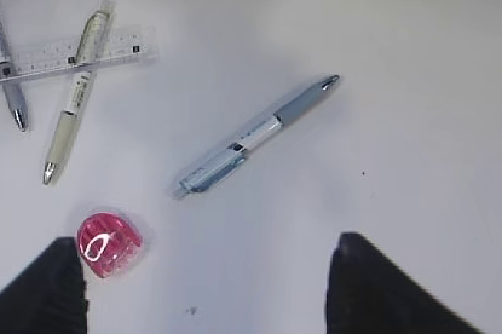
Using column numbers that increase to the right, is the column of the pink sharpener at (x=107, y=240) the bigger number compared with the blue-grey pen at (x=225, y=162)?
no
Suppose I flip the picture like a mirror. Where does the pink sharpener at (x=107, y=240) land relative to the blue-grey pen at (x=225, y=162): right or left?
right
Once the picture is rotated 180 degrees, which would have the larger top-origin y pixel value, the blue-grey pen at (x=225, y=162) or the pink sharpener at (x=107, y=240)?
the blue-grey pen
